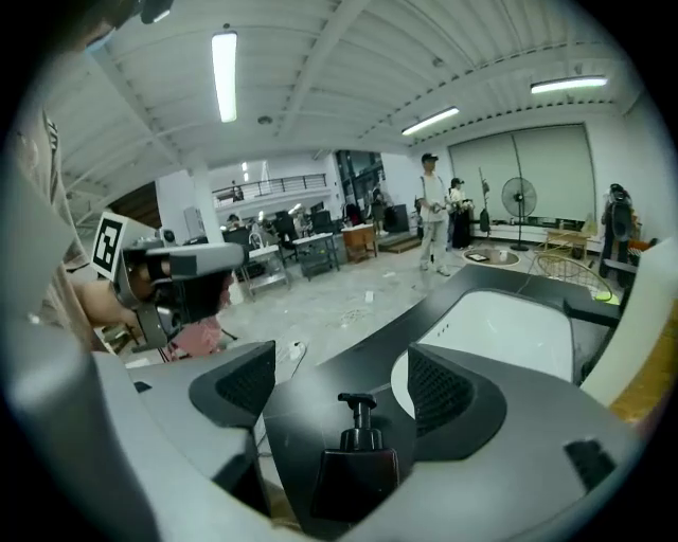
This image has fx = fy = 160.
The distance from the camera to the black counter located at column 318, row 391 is 9 inches.
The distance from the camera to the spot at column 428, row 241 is 84 inches.
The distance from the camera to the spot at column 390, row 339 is 13 inches.
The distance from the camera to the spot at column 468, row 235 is 111 inches.
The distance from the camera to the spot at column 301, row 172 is 173 inches.
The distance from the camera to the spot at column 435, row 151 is 134 inches.
